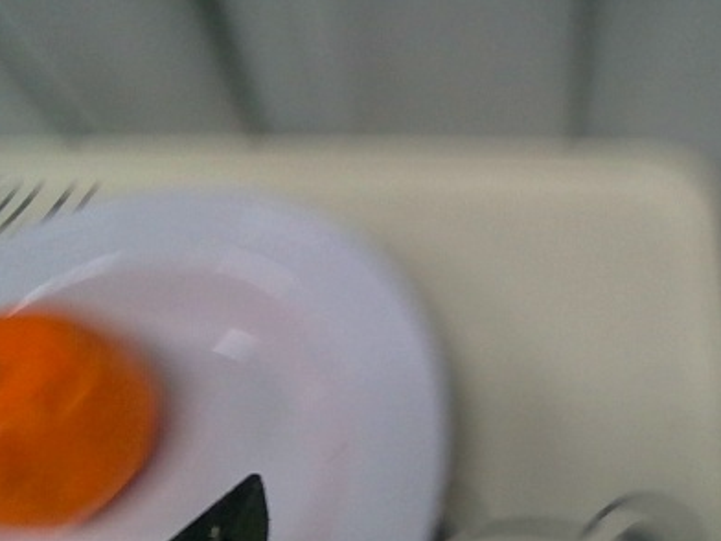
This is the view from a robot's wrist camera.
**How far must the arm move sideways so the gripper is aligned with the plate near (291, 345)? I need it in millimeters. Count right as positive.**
-75

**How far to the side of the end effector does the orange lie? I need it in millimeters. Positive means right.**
-135

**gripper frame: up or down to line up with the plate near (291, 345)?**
down

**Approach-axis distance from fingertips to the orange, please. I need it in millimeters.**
91

